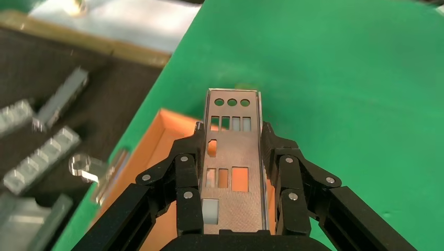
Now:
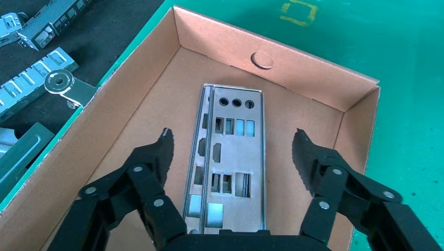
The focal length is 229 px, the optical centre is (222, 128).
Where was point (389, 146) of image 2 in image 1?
hidden
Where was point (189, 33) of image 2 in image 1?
[172, 123]
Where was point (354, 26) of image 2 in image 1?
[282, 102]
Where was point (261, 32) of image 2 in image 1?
hidden
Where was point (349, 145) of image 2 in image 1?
hidden
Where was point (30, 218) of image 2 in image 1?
out of view
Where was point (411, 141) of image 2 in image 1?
hidden
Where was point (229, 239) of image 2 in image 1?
on the gripper
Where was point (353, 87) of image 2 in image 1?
hidden
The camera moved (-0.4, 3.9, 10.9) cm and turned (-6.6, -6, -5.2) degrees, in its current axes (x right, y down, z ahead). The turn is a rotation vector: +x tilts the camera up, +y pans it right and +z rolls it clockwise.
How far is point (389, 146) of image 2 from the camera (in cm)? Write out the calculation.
In image 1: hidden, so can't triangulate
Depth by eye ≈ 19.5 cm
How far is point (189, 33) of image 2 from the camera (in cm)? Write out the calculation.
In image 1: (172, 123)
Lens distortion: small
Without the rotation = (172, 123) rotated by (6.6, 6, 5.2) degrees = (198, 93)
Shift in y = 93 - 33 = 60 px
Pixels from centre = 93 - 128 = -35 px
Depth = (focal length * move down - pixels from centre * move ahead) / shift = (229 * 3.9 - (-35) * 10.9) / 60 = (893.1 - (-381.5)) / 60 = 1274.6 / 60 = 21.2 cm
